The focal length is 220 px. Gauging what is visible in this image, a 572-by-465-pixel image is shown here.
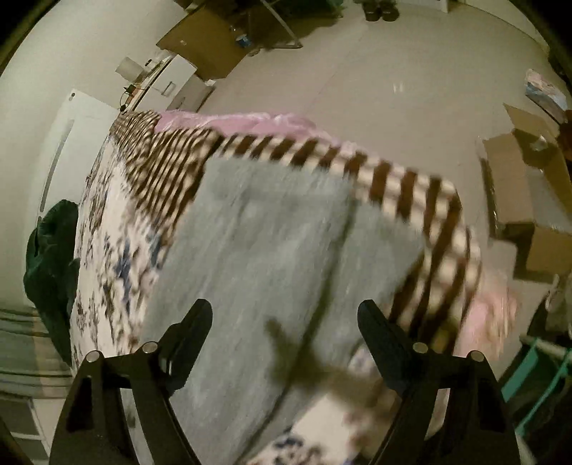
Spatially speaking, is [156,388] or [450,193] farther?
[450,193]

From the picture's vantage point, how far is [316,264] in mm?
210

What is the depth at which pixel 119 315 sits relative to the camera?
0.369m

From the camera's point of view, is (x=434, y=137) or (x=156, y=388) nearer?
(x=156, y=388)

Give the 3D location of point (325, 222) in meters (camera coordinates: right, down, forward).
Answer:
(0.037, -0.021, 0.212)

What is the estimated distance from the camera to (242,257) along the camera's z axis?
0.236 m

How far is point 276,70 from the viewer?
108.7cm

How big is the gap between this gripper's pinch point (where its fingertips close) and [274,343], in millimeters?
107

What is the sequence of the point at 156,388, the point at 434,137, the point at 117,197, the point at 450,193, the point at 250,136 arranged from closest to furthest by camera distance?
the point at 156,388 < the point at 450,193 < the point at 250,136 < the point at 117,197 < the point at 434,137

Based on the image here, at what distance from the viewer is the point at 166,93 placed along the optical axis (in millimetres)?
1046

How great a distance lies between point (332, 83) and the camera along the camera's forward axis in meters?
0.897

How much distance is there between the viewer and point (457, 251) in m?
0.168

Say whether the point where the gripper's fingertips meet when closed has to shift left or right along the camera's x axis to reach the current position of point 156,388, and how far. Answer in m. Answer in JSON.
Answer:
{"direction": "left", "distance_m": 0.043}

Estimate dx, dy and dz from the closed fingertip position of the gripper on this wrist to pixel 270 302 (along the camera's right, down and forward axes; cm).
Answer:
(-1.8, 2.3, 8.9)

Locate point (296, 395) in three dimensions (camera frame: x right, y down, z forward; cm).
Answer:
(1.1, 17.5, 20.8)

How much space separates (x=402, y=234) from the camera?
18.8 cm

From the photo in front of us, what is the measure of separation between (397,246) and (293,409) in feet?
0.727

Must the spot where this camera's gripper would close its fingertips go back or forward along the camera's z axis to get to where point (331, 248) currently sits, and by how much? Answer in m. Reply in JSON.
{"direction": "forward", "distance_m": 0.078}

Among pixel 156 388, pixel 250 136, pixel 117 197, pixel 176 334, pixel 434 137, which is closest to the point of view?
pixel 156 388

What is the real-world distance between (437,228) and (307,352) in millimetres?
185

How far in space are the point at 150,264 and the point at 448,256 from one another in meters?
0.425

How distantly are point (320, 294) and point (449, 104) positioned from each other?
105.0 centimetres

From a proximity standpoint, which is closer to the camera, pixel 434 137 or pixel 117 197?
pixel 117 197

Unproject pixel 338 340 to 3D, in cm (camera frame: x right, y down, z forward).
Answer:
(5.2, 9.9, 20.4)

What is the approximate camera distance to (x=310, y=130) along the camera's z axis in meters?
0.296

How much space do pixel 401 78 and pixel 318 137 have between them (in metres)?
0.979

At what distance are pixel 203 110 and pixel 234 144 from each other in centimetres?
149.0
